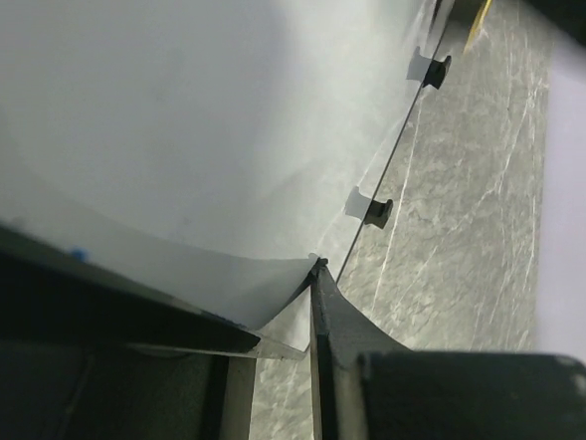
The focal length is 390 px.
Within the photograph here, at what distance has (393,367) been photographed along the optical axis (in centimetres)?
3.3

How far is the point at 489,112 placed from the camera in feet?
1.564

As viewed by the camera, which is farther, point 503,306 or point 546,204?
point 546,204

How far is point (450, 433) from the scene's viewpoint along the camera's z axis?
3.0 centimetres

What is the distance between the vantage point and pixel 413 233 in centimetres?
38.2

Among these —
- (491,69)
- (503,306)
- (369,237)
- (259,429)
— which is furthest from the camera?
(503,306)

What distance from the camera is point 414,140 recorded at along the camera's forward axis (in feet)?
1.219

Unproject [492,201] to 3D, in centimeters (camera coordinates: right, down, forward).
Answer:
(26.2, -2.4, 50.3)

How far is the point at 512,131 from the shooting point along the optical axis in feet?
1.743

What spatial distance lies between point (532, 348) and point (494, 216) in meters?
0.312

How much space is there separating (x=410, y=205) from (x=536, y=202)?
0.367m

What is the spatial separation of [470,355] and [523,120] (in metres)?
0.628

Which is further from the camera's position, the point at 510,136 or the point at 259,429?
the point at 510,136

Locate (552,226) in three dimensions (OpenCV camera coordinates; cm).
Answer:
(45.2, 1.1, 66.3)

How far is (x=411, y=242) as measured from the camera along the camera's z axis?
1.248 feet

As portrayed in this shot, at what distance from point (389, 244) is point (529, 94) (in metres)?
0.391

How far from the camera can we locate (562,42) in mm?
161

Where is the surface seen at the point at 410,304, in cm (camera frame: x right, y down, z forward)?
(11.8, 8.5, 38.7)

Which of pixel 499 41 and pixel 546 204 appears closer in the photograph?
pixel 499 41

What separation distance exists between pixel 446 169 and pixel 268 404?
0.296 meters

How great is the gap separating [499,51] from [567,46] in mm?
382

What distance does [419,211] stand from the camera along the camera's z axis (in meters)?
0.386

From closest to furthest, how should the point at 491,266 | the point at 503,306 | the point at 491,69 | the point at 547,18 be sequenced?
the point at 547,18 < the point at 491,69 < the point at 491,266 < the point at 503,306
